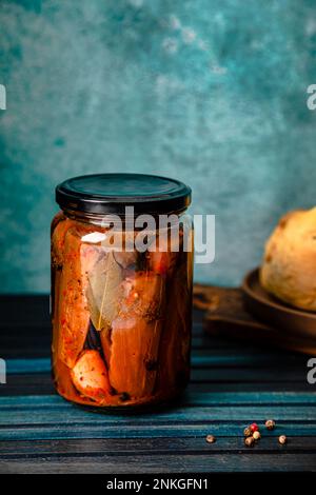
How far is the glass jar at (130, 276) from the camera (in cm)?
75.6
